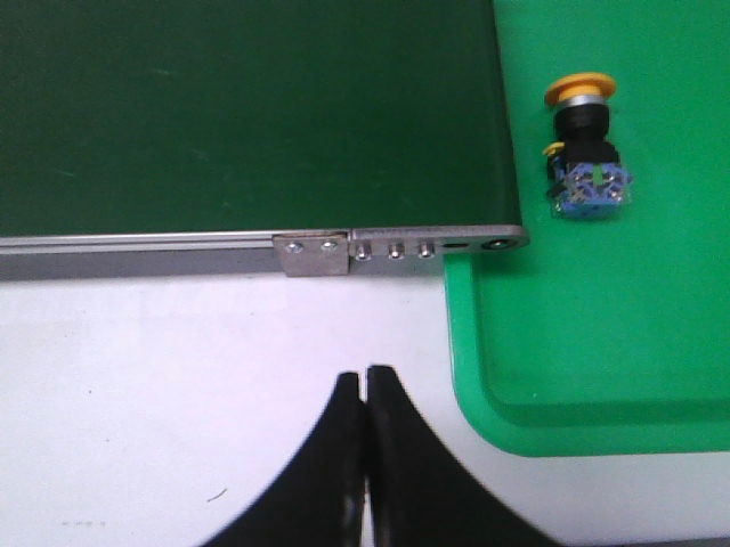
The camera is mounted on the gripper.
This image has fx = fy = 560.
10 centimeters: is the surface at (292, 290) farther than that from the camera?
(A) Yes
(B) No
A
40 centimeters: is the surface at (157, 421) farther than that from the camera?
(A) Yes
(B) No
B
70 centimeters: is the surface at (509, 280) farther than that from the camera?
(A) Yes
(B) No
B
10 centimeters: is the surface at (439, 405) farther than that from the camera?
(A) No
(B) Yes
B
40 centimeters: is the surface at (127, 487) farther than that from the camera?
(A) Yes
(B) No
B
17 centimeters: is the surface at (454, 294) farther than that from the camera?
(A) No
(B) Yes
B
